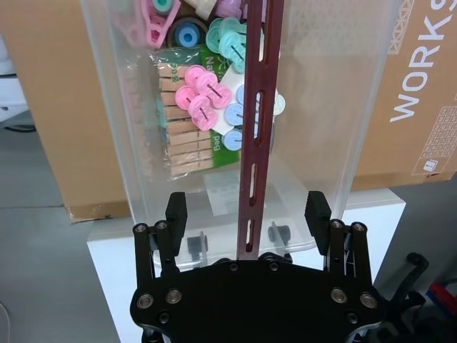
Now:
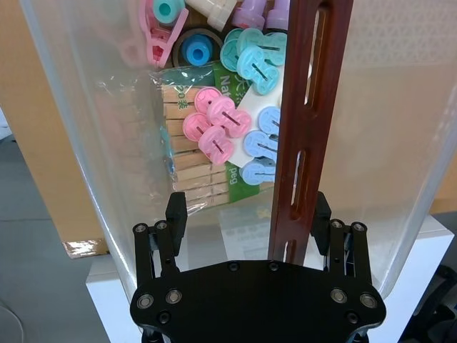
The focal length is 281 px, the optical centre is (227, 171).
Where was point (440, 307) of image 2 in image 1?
[412, 293]
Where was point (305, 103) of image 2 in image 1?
[260, 58]
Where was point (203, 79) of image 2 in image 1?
[191, 59]
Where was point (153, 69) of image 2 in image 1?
[151, 49]
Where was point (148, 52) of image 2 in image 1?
[148, 35]
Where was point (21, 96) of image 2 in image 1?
[37, 71]
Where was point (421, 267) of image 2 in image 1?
[380, 233]
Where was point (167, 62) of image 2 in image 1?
[162, 44]
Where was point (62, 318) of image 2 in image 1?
[50, 307]
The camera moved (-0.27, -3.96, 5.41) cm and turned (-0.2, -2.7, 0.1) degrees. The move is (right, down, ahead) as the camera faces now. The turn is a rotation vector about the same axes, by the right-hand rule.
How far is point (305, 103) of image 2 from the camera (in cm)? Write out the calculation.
Match in image 1: (260, 58)
Lens distortion: small
With the camera's turn undone = (260, 58) rotated by (0.2, 2.7, -0.1) degrees = (273, 56)
Disparity in y = 56 - 103 = -47 px
Pixels from centre = 56 - 171 = -115 px
Depth = (focal length × move down - pixels from centre × move ahead) / disparity = (281 × (-3.96) - (-115) × 5.41) / (-47) = (-1112.76 - (-622.15)) / (-47) = -490.61 / (-47) = 10.4 cm
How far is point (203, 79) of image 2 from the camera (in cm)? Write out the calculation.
Match in image 1: (191, 59)
Lens distortion: small
With the camera's turn undone = (191, 59) rotated by (0.2, 2.7, -0.1) degrees = (204, 58)
Disparity in y = 58 - 79 = -21 px
Pixels from centre = 58 - 171 = -113 px
Depth = (focal length × move down - pixels from centre × move ahead) / disparity = (281 × (-3.96) - (-113) × 5.41) / (-21) = (-1112.76 - (-611.33)) / (-21) = -501.43 / (-21) = 23.9 cm
